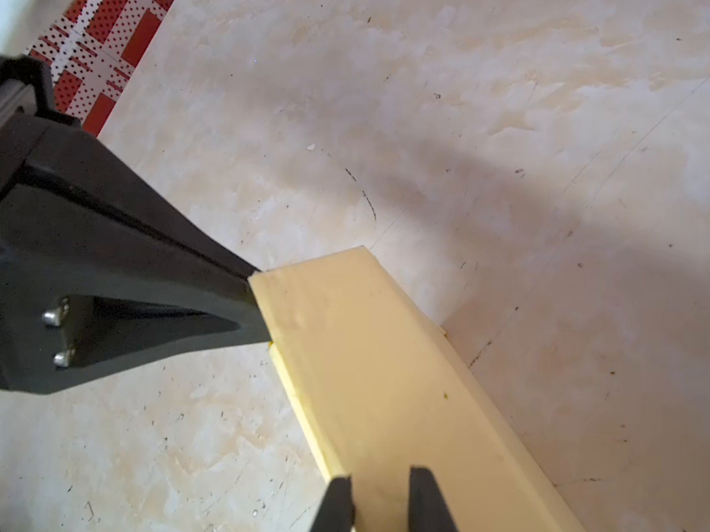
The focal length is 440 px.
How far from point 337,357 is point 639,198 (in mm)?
165

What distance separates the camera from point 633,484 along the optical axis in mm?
173

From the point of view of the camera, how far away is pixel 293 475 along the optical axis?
0.258m

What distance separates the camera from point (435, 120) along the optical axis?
10.70 inches

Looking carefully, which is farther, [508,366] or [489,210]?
[489,210]

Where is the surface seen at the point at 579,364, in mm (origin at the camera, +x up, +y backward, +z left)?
(-41, -194, -100)

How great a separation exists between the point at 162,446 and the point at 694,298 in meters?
0.327

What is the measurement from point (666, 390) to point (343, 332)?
0.460ft

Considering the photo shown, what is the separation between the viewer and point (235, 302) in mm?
135

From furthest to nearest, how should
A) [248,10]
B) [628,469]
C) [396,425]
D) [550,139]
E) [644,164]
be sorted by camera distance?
[248,10] → [550,139] → [644,164] → [628,469] → [396,425]

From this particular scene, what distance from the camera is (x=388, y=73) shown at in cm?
30.5

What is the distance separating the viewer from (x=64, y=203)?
114 mm

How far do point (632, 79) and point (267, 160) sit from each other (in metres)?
0.247

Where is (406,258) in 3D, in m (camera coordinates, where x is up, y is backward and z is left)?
(0.005, -0.257, -0.031)

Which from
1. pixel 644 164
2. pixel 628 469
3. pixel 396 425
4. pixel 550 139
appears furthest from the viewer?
pixel 550 139

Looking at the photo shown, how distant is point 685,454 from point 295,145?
28.5cm

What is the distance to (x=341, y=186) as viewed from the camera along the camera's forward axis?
0.982ft

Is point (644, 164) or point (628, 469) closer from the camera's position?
point (628, 469)

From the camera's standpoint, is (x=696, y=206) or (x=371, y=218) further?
(x=371, y=218)

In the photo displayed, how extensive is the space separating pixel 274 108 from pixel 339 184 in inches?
4.22

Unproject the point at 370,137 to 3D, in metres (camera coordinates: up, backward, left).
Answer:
(0.081, -0.297, -0.011)

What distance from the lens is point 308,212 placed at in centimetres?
30.9

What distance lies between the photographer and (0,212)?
10.5 cm
